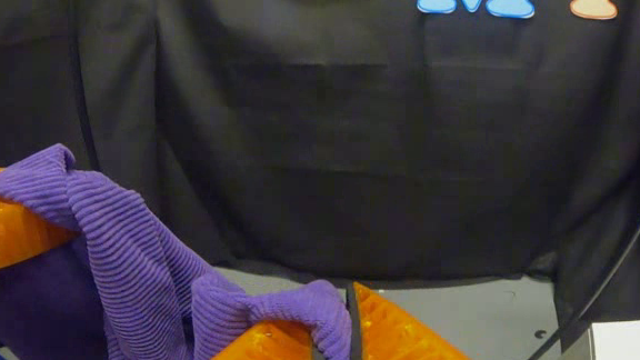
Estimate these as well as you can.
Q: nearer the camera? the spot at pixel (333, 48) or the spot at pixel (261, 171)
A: the spot at pixel (333, 48)
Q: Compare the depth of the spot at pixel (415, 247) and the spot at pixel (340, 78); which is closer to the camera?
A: the spot at pixel (340, 78)
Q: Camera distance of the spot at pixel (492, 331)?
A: around 42.7 inches
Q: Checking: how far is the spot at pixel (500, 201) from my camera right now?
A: around 44.2 inches
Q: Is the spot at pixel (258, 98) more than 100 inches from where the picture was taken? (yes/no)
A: no
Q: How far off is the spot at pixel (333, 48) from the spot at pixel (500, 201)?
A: around 31.6 inches
